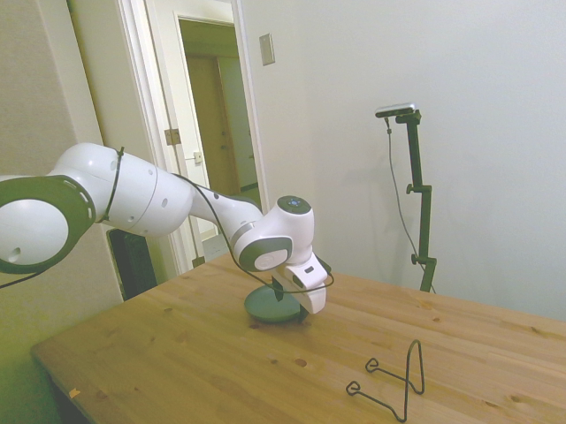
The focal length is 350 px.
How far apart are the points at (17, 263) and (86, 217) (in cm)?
8.3
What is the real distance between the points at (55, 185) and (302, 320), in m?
0.633
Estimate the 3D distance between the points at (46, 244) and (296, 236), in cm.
42.5
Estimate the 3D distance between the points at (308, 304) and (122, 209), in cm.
45.6
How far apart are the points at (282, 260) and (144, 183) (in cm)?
30.9
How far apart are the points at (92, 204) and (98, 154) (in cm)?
6.6
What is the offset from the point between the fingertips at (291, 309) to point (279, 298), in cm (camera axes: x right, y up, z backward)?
-3.2, 2.7, -1.3
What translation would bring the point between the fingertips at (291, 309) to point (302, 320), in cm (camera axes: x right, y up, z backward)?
2.5, -1.4, 4.4
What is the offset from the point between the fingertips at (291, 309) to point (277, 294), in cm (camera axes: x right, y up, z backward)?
-3.7, 3.7, -0.7
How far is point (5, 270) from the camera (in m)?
0.348
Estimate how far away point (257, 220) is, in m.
0.692
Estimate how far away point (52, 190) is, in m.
0.372
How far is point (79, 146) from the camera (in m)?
0.449
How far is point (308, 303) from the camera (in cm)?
76.7
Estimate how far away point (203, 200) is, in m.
0.665
